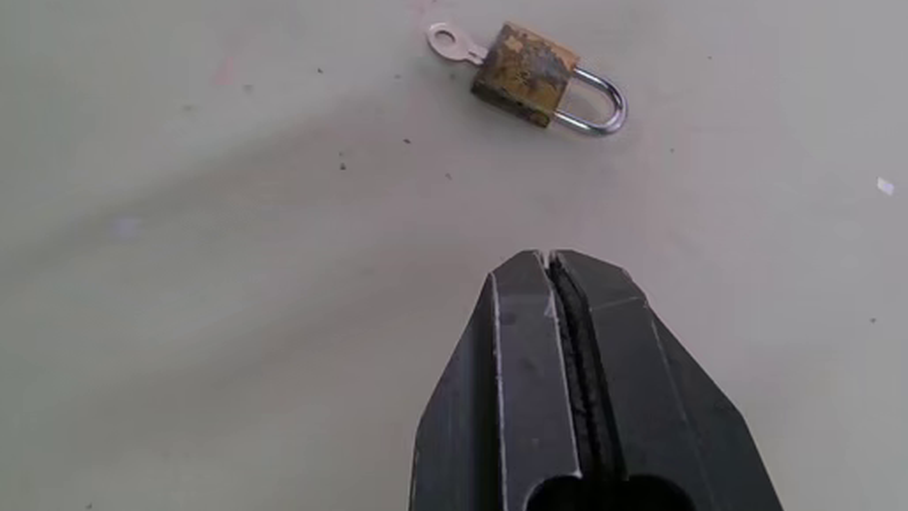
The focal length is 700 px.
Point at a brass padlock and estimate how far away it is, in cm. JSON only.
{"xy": [525, 73], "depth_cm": 18.7}
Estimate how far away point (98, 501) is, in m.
0.13
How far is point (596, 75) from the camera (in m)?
0.20
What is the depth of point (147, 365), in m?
0.14
